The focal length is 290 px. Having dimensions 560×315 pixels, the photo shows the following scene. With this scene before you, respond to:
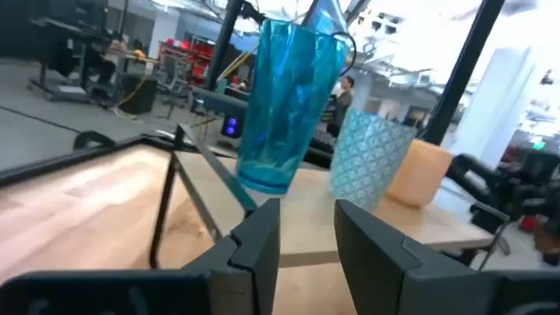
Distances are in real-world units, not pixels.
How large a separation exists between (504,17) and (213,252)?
4.211m

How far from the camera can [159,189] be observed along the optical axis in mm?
574

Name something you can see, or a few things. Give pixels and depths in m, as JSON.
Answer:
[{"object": "tumbler", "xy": [289, 104], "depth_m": 0.274}]

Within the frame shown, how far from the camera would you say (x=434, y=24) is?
12.302 ft

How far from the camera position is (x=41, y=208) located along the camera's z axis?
404 millimetres

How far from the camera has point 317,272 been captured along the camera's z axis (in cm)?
46.5

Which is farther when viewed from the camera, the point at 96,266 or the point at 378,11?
the point at 378,11

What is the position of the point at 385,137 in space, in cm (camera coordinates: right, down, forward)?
(12.6, -2.3, 34.0)

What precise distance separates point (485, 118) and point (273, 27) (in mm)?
3840

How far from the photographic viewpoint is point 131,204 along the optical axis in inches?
19.23

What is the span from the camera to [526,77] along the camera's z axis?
9.939 ft

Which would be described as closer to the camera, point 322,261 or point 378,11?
point 322,261

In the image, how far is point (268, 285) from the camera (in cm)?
7.6

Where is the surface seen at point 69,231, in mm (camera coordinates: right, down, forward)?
(-279, 98, 378)

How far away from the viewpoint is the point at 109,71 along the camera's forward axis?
149.02 inches

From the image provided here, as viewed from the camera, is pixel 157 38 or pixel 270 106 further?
pixel 157 38

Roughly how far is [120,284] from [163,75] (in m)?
4.483

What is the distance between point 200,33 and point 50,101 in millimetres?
2017
